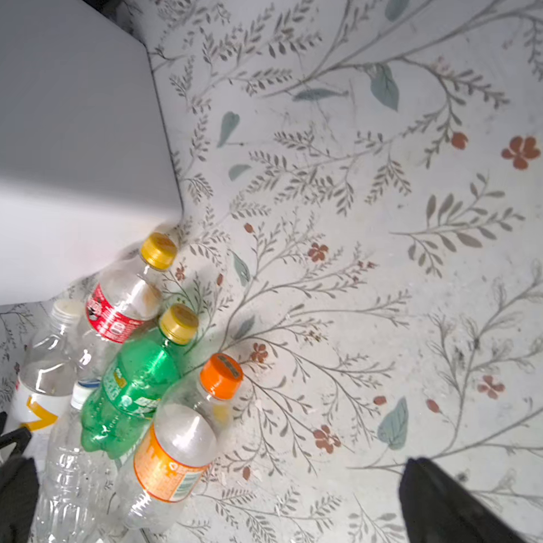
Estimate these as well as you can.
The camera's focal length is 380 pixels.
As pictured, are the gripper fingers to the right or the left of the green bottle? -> right
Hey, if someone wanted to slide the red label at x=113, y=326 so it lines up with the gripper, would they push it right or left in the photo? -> right
